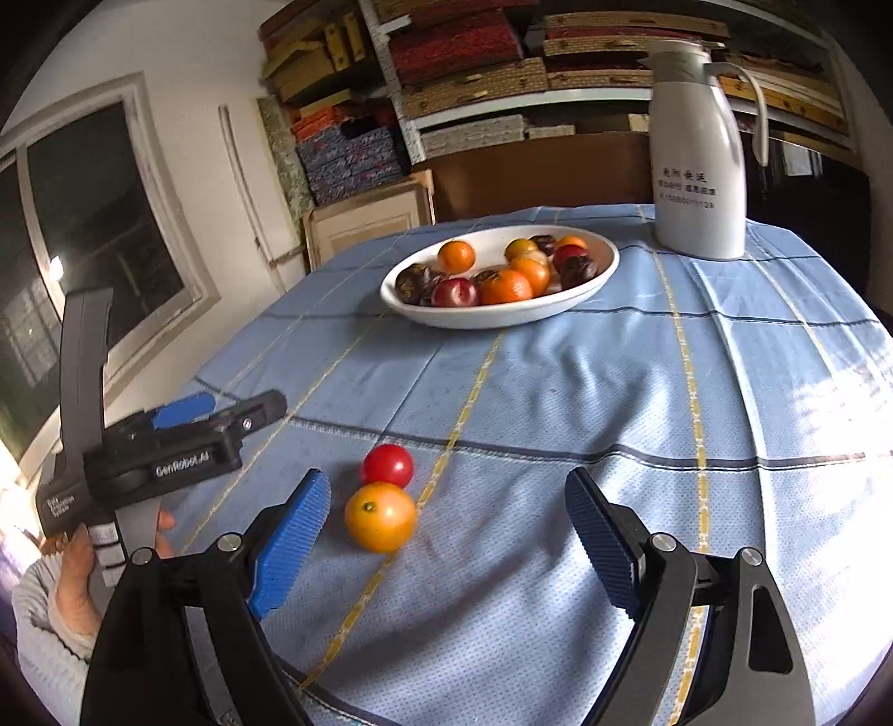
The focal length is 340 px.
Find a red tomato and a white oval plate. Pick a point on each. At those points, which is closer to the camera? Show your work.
Red tomato: pixel (387, 464), depth: about 18.1 cm
White oval plate: pixel (502, 319), depth: about 26.7 cm
Compare the depths: 18.1 < 26.7
Closer to the camera: red tomato
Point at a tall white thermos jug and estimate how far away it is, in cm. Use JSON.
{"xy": [697, 167], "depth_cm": 26.6}
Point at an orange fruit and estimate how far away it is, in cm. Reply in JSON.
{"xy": [381, 516], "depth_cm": 15.0}
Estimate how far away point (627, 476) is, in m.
0.159
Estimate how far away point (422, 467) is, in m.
0.204
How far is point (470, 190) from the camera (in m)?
1.125
